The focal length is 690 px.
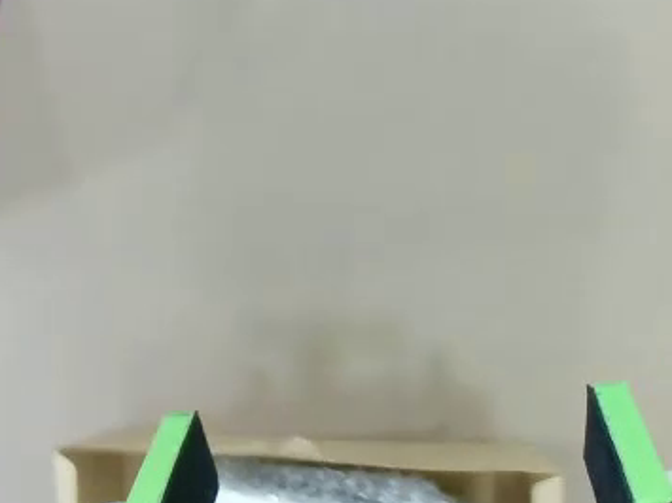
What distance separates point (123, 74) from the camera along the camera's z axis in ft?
1.388

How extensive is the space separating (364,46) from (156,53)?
134 mm

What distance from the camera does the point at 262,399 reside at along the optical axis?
39.5cm

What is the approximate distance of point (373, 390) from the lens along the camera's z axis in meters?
0.389

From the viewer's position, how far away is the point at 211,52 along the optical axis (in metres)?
0.419

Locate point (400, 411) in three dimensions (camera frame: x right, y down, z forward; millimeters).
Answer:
(36, 92, 387)

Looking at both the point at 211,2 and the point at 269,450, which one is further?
the point at 211,2

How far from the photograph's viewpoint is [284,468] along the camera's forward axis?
0.322 m

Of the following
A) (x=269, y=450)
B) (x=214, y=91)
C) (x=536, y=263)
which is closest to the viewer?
(x=269, y=450)

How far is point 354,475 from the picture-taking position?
0.318m

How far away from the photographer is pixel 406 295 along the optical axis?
39.3 centimetres

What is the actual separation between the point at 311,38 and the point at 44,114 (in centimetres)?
18.4

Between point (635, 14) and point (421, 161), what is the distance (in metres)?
0.175

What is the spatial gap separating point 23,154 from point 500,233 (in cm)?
31.0

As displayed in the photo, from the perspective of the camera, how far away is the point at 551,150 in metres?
0.394

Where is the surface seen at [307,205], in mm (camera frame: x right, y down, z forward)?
(-17, -27, 404)

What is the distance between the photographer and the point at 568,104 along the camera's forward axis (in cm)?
39.6

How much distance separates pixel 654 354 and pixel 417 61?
22.8cm

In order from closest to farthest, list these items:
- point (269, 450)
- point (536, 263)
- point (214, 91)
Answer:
1. point (269, 450)
2. point (536, 263)
3. point (214, 91)

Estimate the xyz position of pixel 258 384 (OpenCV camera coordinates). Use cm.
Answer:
(-4.6, 7.8, 39.6)

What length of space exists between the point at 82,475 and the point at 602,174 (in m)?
0.335

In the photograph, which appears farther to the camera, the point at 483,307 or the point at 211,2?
the point at 211,2
